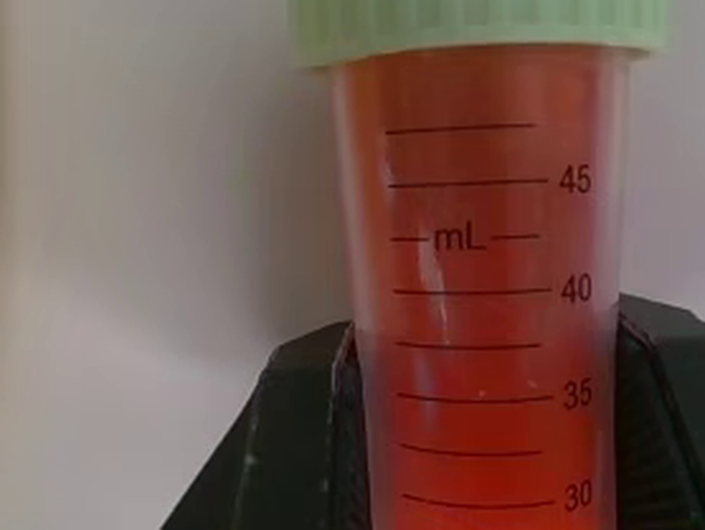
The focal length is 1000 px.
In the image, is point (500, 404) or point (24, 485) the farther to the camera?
point (24, 485)

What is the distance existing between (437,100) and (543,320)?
2.0cm

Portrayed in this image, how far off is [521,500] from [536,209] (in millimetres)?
25

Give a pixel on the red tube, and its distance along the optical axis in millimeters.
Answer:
(475, 336), 82 millimeters

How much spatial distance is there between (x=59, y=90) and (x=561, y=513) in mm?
65

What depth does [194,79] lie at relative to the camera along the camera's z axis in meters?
0.104

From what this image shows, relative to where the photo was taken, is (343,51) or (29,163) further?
(29,163)

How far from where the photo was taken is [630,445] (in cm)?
8.4

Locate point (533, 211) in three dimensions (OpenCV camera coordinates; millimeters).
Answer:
(15, -4, 80)

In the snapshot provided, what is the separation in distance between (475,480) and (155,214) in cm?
4.4

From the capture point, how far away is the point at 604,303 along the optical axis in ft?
0.280

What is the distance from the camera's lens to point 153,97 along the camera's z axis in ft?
0.343

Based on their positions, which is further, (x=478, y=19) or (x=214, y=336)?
(x=214, y=336)

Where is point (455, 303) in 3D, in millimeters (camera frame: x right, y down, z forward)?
(9, 3, 82)

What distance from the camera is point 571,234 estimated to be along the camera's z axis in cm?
8.2

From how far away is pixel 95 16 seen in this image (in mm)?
104

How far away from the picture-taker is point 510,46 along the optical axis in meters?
0.078

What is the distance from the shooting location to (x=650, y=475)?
0.077 meters
